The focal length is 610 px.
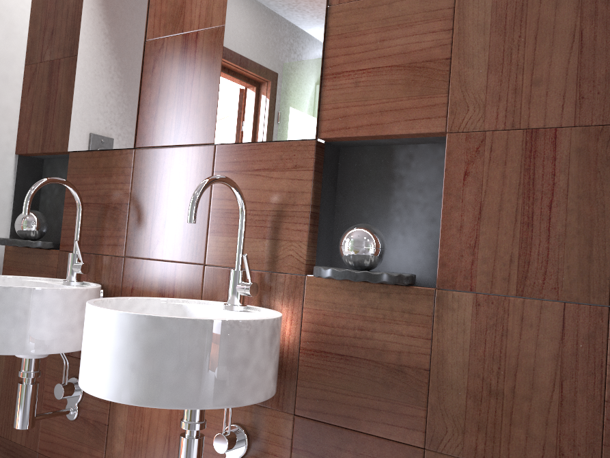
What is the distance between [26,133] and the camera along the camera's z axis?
2.09 metres

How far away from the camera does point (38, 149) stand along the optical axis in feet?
6.70

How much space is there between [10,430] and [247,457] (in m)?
1.00

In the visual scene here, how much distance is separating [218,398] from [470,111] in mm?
742

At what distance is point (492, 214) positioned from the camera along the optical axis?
117 cm

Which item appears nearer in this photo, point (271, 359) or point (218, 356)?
point (218, 356)

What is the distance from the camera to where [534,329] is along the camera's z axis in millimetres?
1111

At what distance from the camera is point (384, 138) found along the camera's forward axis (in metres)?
1.35

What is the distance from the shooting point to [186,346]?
1.11 metres

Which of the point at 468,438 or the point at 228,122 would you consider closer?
the point at 468,438

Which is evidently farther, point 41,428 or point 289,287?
point 41,428

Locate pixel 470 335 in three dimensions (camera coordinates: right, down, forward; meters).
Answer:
(0.32, 0.21, 1.17)

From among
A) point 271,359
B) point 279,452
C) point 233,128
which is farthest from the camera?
point 233,128

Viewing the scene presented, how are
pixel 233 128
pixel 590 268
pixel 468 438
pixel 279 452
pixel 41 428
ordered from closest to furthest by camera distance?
pixel 590 268 < pixel 468 438 < pixel 279 452 < pixel 233 128 < pixel 41 428

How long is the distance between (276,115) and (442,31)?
17.3 inches

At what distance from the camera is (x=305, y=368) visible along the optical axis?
54.3 inches

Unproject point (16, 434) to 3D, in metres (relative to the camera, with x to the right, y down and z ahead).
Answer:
(-0.94, 0.67, 1.97)

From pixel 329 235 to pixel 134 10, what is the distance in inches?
37.1

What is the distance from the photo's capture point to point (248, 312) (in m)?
1.42

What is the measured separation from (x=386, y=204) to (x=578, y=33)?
21.1 inches

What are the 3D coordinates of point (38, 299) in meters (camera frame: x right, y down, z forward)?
(-0.66, 0.17, 1.50)

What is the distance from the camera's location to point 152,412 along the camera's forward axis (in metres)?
1.64

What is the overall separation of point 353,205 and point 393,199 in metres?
0.11
